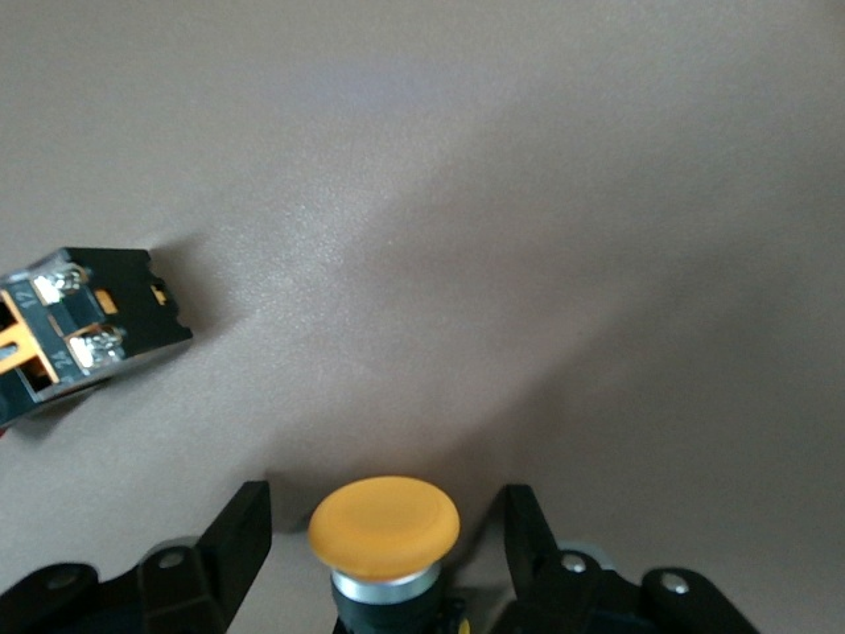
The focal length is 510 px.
**Question:** Tell me how far into the scene the yellow-orange cap sits, measured from the camera. Roughly is fine. Don't use digits.
**Answer:** Five inches

